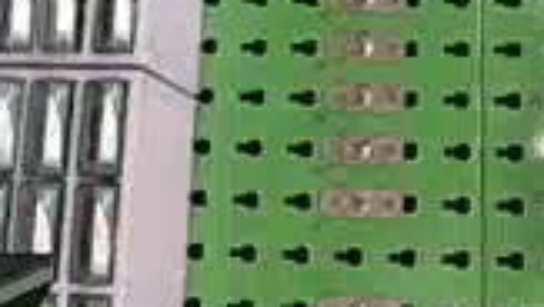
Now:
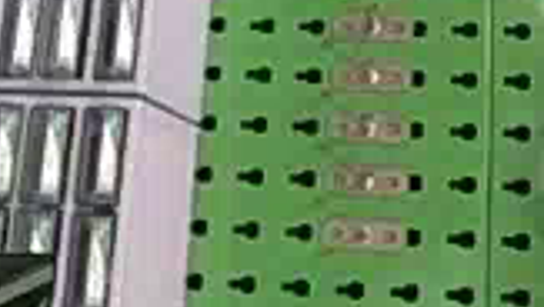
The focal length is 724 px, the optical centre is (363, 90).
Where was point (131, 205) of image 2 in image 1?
[134, 175]
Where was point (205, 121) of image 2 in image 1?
[202, 94]
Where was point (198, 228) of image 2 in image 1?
[198, 199]
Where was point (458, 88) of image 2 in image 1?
[451, 57]
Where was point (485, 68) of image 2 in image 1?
[476, 37]
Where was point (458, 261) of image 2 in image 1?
[454, 226]
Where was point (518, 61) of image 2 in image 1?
[509, 30]
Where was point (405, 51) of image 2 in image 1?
[399, 22]
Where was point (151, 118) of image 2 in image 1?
[152, 90]
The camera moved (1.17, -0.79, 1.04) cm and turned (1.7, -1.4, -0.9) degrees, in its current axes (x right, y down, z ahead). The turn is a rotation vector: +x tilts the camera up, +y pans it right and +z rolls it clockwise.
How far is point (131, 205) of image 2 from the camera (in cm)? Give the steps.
Same point in image 1: (134, 175)
Lens distortion: small
With the camera's turn undone = (134, 175) rotated by (-1.7, 1.4, 0.9) degrees = (151, 193)
Shift in x = 151 − 131 = 20 px
Pixels from centre = 151 − 363 = -212 px
Depth = (focal length × move right − pixels from centre × move ahead) ÷ shift = (724 × 1.17 − (-212) × 1.04) ÷ 20 = (847.08 − (-220.48)) ÷ 20 = 1067.56 ÷ 20 = 53.4 cm
